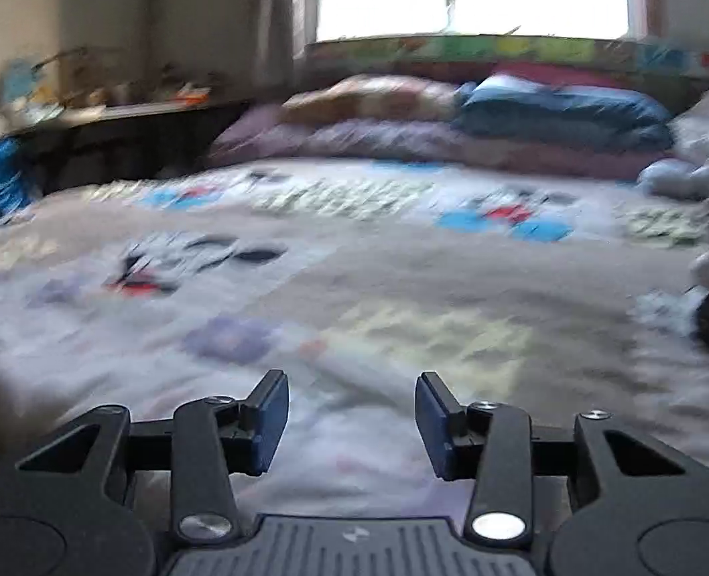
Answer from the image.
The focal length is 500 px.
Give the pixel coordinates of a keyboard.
No keyboard in view
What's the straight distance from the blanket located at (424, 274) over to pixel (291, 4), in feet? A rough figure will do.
~5 feet
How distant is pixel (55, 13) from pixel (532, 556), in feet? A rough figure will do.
~7 feet
